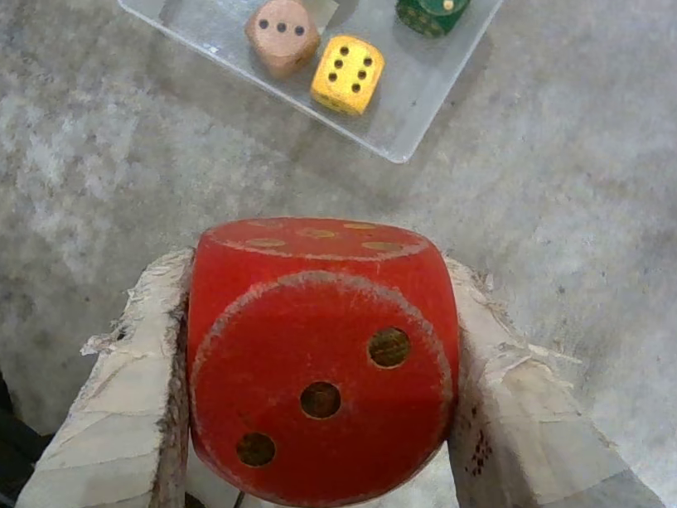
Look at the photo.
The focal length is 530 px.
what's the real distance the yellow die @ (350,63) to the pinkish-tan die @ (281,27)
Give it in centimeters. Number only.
6.5
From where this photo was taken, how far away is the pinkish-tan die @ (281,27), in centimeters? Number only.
43.7
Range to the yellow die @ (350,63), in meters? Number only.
0.438
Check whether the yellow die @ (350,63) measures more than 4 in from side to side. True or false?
false
